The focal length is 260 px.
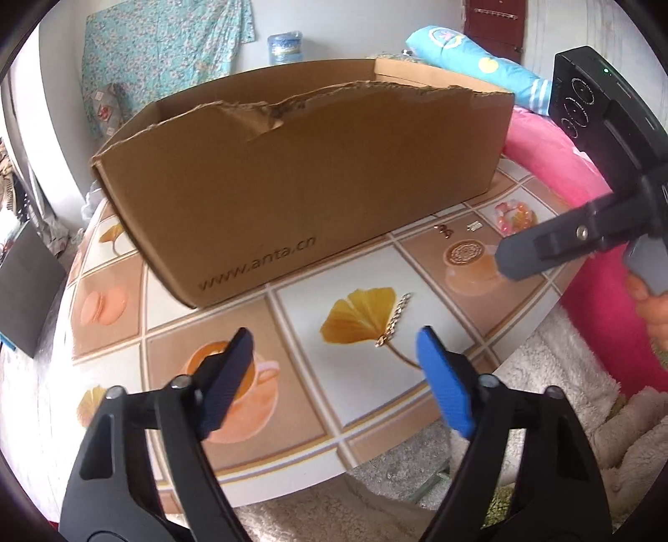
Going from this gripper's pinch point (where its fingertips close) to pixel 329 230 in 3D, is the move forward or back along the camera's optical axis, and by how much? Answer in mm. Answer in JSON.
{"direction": "forward", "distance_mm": 29}

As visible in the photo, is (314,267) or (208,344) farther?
(314,267)

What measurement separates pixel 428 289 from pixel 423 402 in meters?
0.073

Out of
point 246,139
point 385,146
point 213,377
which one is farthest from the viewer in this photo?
point 385,146

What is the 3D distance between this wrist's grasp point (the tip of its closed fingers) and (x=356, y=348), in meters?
0.016

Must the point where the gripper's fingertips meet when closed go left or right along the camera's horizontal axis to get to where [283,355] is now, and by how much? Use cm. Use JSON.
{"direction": "left", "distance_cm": 2.8}

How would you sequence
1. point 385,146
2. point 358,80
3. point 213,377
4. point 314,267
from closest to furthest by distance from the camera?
point 213,377, point 385,146, point 314,267, point 358,80

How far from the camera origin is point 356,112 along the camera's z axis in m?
0.108

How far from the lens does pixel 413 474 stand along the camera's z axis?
40.7 cm

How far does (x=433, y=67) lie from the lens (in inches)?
8.29

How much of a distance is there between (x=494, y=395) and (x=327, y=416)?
0.262 ft

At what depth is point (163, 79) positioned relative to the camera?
3.798 ft

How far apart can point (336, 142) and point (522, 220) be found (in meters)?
0.202

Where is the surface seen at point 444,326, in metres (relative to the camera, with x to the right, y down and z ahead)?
(0.064, 0.037, 0.140)

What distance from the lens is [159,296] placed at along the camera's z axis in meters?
0.157

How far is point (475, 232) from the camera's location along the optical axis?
19.5 centimetres

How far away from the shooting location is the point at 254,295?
6.25 inches

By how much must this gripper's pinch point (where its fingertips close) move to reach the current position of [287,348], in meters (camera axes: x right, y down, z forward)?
(-0.027, 0.012, 0.004)

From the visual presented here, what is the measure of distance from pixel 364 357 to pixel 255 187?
103 mm

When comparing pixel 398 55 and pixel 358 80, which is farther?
pixel 398 55

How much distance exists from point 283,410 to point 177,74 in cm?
213.4

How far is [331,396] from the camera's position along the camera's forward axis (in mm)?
117

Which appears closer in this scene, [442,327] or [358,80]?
[442,327]

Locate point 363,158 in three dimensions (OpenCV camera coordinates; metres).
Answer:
(0.015, -0.059, 0.132)

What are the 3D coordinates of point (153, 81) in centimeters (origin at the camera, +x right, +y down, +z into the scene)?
(-131.7, -132.7, 112.6)

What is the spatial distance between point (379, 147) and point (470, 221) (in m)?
0.124

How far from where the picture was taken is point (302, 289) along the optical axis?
0.162 metres
